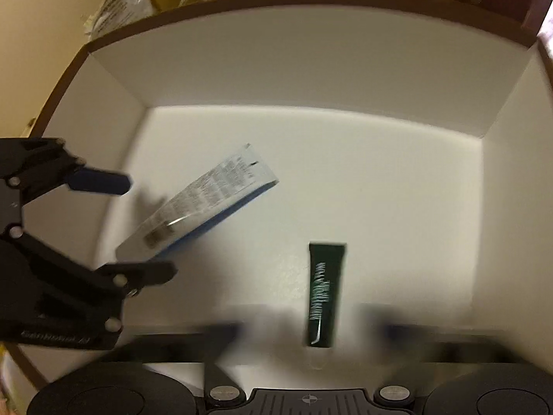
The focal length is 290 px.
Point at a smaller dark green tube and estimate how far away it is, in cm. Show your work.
Location: (324, 294)
Edges: (323, 348), (327, 243)
Size in the image = sqrt((327 - 323)**2 + (348 - 243)**2) = 105 px
Actual size ~ 7.1 cm
Distance = focal length * actual size / size in the image = 290 * 7.1 / 105 = 19.6 cm
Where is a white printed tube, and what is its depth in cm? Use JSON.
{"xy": [201, 208], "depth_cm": 20.7}
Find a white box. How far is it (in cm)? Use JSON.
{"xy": [310, 61], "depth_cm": 17.1}
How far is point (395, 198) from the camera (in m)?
0.201
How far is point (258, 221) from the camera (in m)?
0.213
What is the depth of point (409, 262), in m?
0.190
